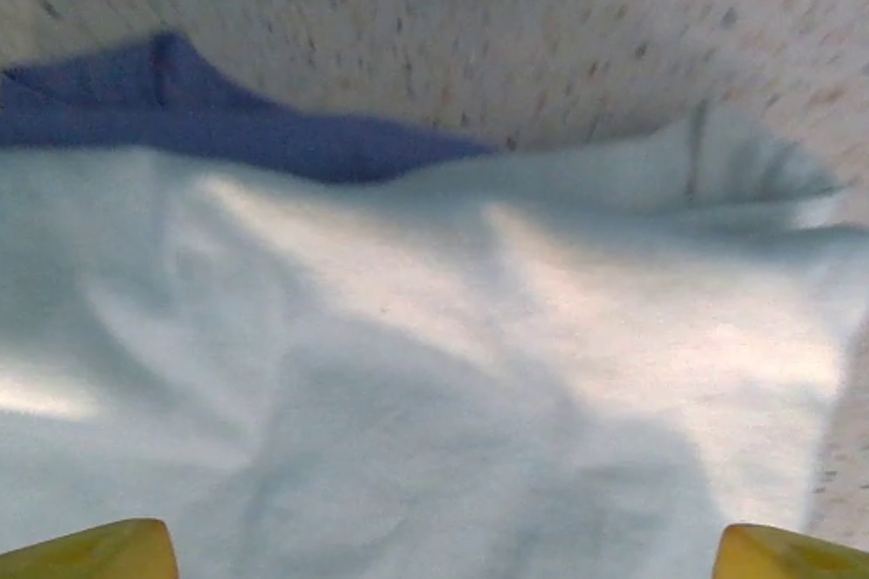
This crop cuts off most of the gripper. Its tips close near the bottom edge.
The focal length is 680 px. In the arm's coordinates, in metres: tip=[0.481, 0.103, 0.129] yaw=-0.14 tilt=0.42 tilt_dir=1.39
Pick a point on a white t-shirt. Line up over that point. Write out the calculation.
White t-shirt: pixel (398, 417)
Where the gripper would land: (439, 456)
Error right in the image ≈ -0.008 m
Error up in the image ≈ 0.009 m
Image right, in the arm's axes = (cos(yaw), sin(yaw)) = (cos(-0.14), sin(-0.14)) = (0.990, -0.140)
Image up, in the arm's axes = (-sin(yaw), cos(yaw)) = (0.140, 0.990)
Move = error right × image right + error up × image up = -0.008 × (0.990, -0.140) + 0.009 × (0.140, 0.990) = (-0.007, 0.010) m
New position = tip + move = (0.481, 0.103) + (-0.007, 0.010) = (0.474, 0.113) m
Distance to move = √((-0.007)² + 0.010²) = 0.012 m
Lined up to begin with (within 0.02 m)? 0.012 < 0.02, so yes
